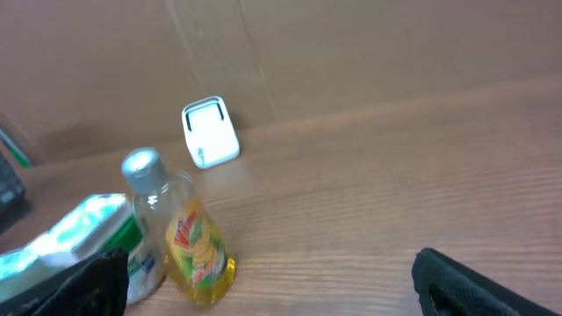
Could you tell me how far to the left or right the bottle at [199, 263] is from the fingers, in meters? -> 0.075 m to the left
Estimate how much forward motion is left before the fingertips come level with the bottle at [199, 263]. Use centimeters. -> 12.9 cm
